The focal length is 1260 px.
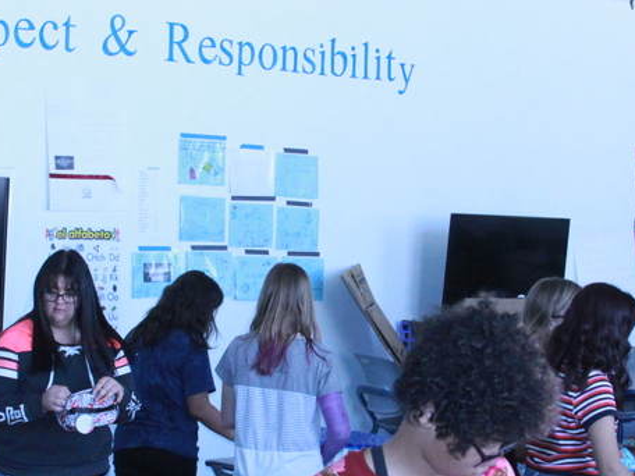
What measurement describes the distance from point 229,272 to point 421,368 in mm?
4143

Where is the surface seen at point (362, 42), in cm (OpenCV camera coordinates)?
(23, -100, 657)

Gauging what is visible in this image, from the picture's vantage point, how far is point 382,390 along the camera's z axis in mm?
6354

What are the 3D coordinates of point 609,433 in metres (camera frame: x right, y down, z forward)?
(0.83, 0.55, 3.56)

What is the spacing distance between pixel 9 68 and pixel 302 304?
6.43ft

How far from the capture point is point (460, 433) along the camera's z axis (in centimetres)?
191

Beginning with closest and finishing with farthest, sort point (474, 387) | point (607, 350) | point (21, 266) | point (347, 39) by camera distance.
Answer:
point (474, 387) → point (607, 350) → point (21, 266) → point (347, 39)

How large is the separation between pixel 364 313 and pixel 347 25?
1473 millimetres

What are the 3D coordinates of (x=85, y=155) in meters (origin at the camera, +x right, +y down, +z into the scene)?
(-1.03, -0.37, 5.64)

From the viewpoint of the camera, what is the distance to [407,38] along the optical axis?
6760 mm

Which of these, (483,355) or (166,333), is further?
(166,333)

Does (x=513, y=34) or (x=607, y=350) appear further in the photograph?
(x=513, y=34)

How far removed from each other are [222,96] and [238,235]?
0.67 m

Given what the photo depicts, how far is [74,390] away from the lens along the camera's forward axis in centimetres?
392

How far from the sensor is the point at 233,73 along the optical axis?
6118 mm

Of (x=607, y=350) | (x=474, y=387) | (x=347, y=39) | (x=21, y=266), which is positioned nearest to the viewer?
(x=474, y=387)

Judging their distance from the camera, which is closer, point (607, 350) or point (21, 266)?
point (607, 350)

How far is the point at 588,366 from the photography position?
11.9 ft

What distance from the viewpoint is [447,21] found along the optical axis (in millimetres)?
6919

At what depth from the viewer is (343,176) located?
6.50 meters

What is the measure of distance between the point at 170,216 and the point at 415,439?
4.02 metres

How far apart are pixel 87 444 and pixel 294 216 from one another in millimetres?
2606

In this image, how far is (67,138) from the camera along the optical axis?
5.60m
